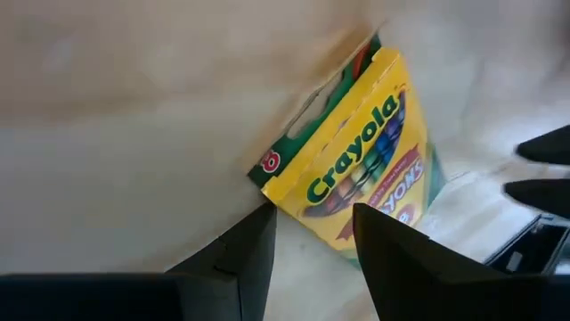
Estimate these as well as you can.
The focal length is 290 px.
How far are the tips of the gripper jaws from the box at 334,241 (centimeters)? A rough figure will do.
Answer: Looks like 2 cm.
